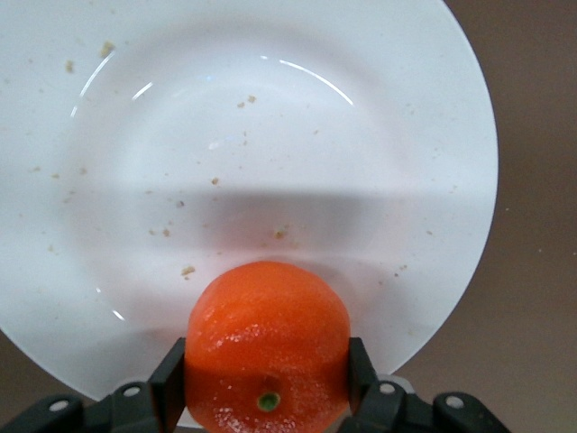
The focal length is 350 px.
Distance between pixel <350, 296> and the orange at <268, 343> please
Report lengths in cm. 8.4cm
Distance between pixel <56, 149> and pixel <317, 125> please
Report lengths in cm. 11.3cm
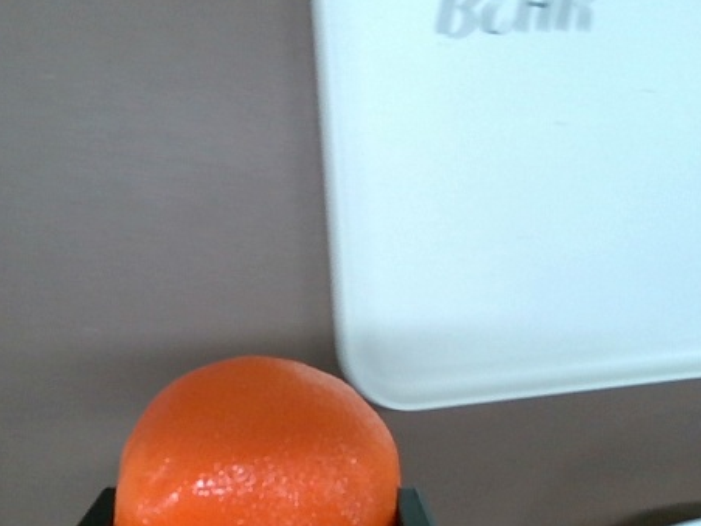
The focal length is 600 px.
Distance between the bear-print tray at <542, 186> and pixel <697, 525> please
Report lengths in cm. 18.8cm
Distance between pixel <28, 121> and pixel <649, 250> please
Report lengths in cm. 31.1cm
